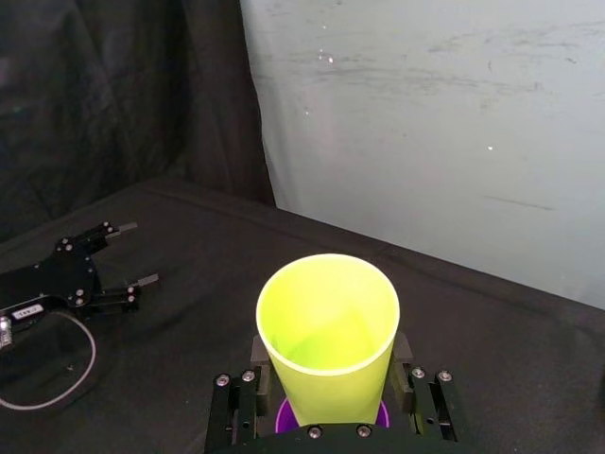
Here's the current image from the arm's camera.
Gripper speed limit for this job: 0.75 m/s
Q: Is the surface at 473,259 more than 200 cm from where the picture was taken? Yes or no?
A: no
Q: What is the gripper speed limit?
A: The gripper speed limit is 0.75 m/s.
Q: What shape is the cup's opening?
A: The cup's opening is round.
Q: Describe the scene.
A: A gripper in the foreground holds a bright yellow-green cup, with a purple rim visible beneath it. Another black robot gripper with a looping cable is on the left. The table is covered in black cloth, with a dark curtain and a scuffed light grey wall behind it.
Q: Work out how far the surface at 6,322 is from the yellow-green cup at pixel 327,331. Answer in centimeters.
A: Approximately 29.8 cm.
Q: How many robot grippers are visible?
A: Two robot grippers are visible.
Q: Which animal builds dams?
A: The beaver.
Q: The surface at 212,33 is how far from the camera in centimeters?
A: I'd say 74.1 cm.
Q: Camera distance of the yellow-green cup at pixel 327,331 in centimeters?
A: 18.9 cm from the camera.
